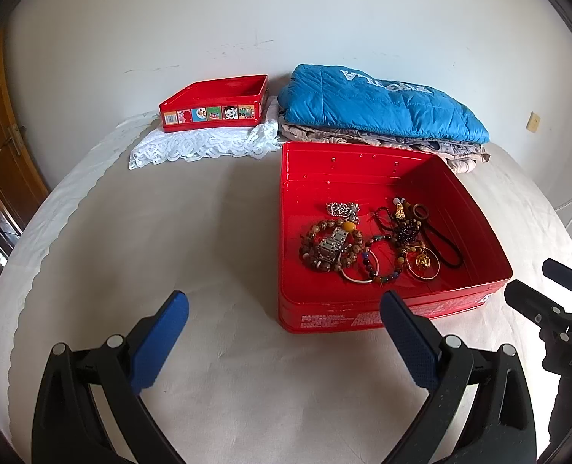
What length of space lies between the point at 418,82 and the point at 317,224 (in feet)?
2.080

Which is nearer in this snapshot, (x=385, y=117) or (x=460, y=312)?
(x=460, y=312)

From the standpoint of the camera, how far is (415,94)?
14.75 inches

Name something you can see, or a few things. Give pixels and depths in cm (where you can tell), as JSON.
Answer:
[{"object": "open red tin", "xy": [359, 318], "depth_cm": 17.4}, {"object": "white lace cloth", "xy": [207, 143]}, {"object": "folded blue quilted jacket", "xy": [382, 101], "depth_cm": 37.0}]

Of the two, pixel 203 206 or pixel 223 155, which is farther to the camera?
pixel 223 155

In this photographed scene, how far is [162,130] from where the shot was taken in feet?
1.477

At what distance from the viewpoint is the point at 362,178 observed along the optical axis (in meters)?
0.346

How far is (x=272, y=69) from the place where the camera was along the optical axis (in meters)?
0.548

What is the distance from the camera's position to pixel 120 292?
8.57 inches

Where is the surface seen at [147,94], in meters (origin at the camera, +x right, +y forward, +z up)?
(-0.460, 0.575, 0.458)

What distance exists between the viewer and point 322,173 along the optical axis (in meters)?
0.341

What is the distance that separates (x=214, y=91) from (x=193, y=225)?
20.43 inches

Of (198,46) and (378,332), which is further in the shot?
(198,46)

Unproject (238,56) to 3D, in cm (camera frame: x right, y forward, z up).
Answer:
(-13.4, 51.5, 49.8)

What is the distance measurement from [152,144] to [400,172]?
0.460m

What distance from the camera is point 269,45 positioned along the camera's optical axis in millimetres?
494

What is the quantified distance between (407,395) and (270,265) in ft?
0.648

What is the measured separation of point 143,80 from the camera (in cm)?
53.7
